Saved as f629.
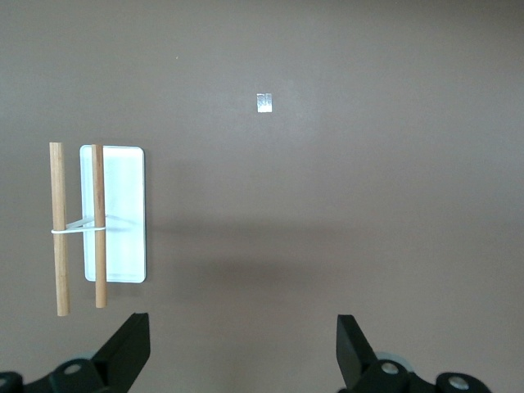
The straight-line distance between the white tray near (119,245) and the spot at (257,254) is 9.7 inches.
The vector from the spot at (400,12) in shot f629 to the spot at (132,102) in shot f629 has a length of 18.6 inches.
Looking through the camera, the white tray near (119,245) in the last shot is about 22.0 inches away.
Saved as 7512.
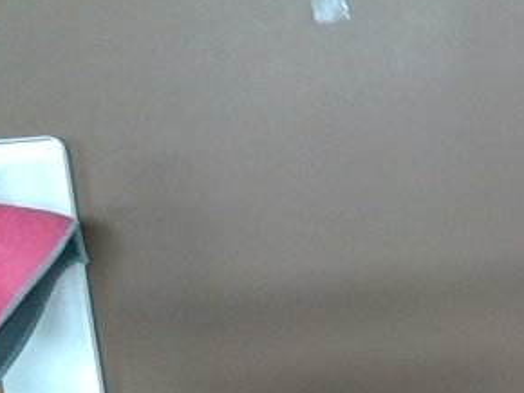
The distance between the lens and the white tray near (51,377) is 22.4 inches.
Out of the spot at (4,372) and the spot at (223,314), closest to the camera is the spot at (4,372).
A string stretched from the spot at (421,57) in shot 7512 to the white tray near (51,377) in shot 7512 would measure 14.8 inches.
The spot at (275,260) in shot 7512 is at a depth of 21.4 inches.
